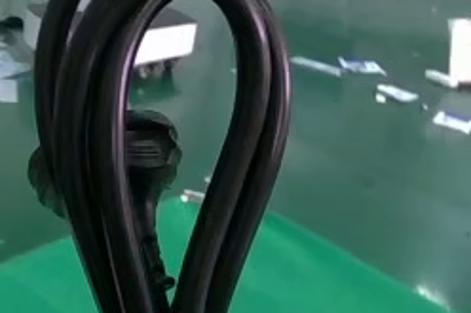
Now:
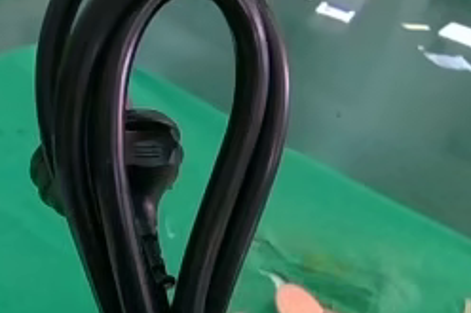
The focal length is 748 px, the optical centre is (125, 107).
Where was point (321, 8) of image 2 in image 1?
[439, 118]
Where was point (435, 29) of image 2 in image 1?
out of view
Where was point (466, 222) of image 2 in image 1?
out of view
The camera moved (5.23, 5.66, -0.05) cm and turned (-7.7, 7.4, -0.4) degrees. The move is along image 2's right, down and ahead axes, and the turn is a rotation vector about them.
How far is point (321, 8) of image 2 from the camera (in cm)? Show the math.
Same point in image 1: (439, 118)
Lens distortion: small
With the camera's turn undone = (439, 118) rotated by (7.7, -7.4, 0.4) degrees = (332, 20)
Shift in y = 20 - 8 = 12 px
Pixels from centre = 20 - 107 = -87 px
Depth = (focal length * move down - pixels from centre * move ahead) / shift = (748 * 5.66 - (-87) * (-0.05)) / 12 = (4233.68 - 4.35) / 12 = 4229.33 / 12 = 352.4 cm
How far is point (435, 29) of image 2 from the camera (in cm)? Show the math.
Same point in image 1: out of view, so can't triangulate
Depth by eye ~ 358.3 cm
